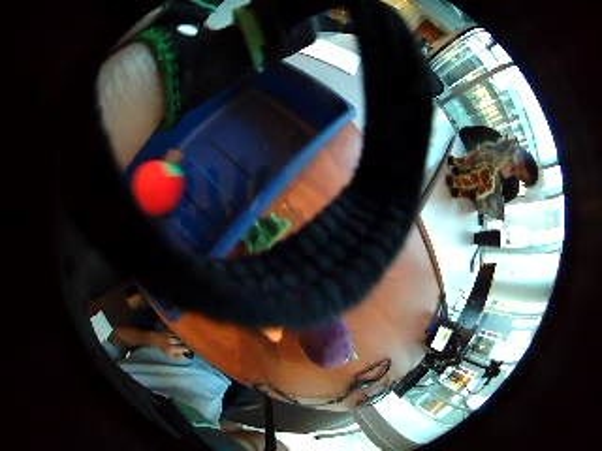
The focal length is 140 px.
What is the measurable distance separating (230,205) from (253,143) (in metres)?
0.12

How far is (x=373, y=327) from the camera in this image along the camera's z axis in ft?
0.87

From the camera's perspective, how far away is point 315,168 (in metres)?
0.26

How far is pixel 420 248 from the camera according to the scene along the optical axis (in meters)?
0.31

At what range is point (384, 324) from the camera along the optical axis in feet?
0.90

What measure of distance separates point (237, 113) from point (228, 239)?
0.26m

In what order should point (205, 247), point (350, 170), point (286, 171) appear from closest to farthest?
point (286, 171), point (205, 247), point (350, 170)

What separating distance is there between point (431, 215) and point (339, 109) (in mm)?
357

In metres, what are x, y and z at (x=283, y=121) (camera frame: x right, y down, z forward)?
(-0.043, -0.186, 0.240)

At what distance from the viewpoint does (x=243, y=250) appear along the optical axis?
21.2 centimetres

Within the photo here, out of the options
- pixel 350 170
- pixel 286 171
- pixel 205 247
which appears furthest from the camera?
pixel 350 170

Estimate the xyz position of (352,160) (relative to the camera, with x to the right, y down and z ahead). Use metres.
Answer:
(0.097, -0.117, 0.273)

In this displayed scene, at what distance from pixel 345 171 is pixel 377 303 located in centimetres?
29.8

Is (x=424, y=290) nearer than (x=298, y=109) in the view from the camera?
No

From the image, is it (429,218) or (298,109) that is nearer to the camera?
(298,109)

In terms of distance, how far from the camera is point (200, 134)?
0.667 ft

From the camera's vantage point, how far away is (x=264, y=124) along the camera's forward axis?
23.3 centimetres

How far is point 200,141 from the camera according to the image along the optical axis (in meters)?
0.20

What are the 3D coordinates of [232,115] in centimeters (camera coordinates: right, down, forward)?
(-14.4, -20.1, 22.0)

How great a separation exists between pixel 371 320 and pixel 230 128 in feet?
1.66

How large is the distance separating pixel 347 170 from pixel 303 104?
0.15 meters

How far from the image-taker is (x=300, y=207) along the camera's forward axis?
0.24 meters
